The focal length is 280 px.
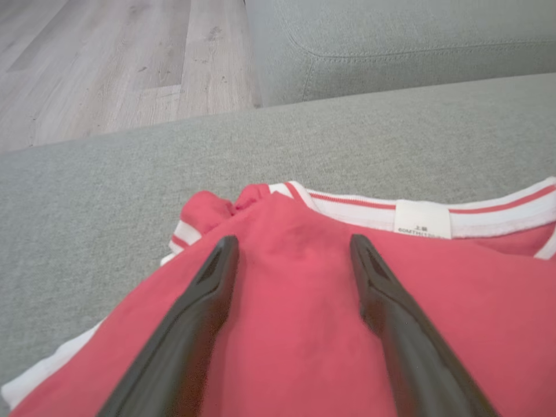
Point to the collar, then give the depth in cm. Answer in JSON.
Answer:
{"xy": [443, 215], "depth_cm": 13.2}

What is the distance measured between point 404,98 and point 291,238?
0.187 metres

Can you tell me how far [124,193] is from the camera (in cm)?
17.4

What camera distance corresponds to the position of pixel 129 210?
0.536 feet

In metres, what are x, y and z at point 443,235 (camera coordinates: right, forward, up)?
(0.076, 0.125, -0.012)

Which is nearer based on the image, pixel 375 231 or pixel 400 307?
pixel 400 307

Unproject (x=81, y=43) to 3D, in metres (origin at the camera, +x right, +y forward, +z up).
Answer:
(-0.822, 1.221, 0.693)

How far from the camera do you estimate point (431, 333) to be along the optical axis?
0.210 ft

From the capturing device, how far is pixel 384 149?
0.179 meters

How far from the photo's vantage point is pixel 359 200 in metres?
0.145

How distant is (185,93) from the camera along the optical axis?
931 mm

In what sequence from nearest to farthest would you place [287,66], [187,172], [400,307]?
[400,307] < [187,172] < [287,66]

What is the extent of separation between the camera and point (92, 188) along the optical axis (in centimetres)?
18.2

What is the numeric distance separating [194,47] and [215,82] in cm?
28.5

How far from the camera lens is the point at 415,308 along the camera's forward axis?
0.071 meters

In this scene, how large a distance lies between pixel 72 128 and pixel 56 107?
15.9 centimetres

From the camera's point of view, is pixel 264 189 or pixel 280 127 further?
pixel 280 127

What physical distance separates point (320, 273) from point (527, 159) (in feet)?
0.507
